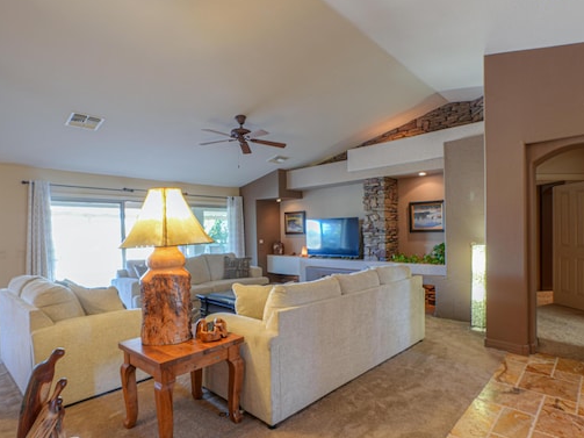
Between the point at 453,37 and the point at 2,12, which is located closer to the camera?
the point at 2,12

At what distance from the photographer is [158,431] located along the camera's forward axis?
2353 mm

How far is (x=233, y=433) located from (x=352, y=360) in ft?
3.79

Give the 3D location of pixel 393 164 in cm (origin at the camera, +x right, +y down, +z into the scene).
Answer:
(178, -95, 599)

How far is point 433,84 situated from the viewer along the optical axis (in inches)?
187

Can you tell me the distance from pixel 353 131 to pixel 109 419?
5.33m

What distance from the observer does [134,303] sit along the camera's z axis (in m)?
4.94

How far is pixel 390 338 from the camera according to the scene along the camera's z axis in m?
3.51

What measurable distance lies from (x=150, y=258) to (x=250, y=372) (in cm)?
108

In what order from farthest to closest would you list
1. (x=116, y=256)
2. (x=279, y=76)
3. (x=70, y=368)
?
(x=116, y=256)
(x=279, y=76)
(x=70, y=368)

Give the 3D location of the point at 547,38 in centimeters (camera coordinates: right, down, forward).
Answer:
(250, -176, 327)

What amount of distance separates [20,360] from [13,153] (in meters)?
3.35

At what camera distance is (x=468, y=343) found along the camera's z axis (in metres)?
3.86

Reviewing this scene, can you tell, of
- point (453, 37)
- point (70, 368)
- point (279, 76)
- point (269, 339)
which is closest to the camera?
point (269, 339)

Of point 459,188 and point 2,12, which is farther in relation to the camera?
point 459,188

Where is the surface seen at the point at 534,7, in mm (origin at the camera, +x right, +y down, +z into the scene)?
(2099, -1824, 2896)

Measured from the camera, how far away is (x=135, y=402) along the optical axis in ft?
8.32

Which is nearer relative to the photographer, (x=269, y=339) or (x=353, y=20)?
(x=269, y=339)

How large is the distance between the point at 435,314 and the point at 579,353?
6.16ft

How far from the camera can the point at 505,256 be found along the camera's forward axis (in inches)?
143

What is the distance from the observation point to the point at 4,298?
3681mm

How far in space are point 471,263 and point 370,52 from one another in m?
3.03

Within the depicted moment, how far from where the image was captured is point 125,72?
3809 millimetres
